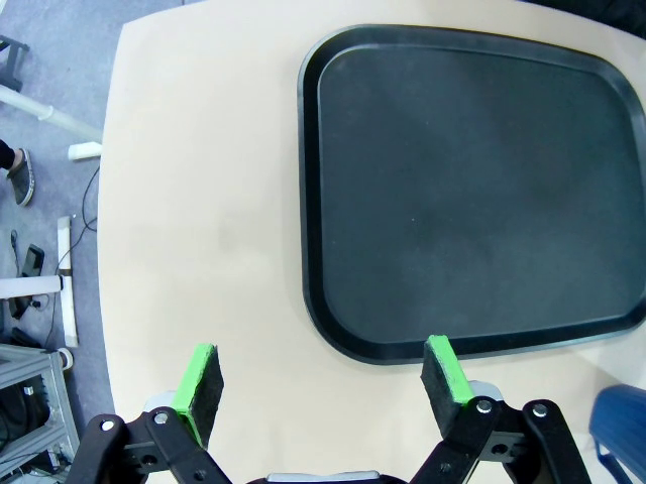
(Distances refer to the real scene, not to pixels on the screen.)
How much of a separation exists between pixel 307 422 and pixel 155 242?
19.0cm

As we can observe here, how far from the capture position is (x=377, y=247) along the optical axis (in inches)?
10.46

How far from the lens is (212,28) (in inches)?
11.02

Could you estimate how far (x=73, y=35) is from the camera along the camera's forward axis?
3.913ft

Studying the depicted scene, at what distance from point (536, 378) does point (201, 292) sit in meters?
0.29

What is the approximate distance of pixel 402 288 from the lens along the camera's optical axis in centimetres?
26.4

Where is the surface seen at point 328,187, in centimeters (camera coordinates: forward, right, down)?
(26.8, 0.5, -4.5)

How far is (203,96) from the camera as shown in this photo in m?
0.28

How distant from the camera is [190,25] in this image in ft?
0.92

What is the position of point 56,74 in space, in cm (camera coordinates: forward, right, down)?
(118.8, -119.3, -78.1)

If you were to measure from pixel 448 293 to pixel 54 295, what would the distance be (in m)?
1.45

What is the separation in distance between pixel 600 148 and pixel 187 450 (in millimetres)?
370

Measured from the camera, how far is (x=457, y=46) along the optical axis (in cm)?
26.5

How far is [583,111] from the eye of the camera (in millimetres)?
260

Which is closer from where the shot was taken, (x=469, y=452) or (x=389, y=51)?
(x=469, y=452)

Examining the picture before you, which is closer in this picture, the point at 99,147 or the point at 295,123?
the point at 295,123

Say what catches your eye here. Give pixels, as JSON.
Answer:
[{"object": "dark-blue cup", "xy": [621, 435]}]
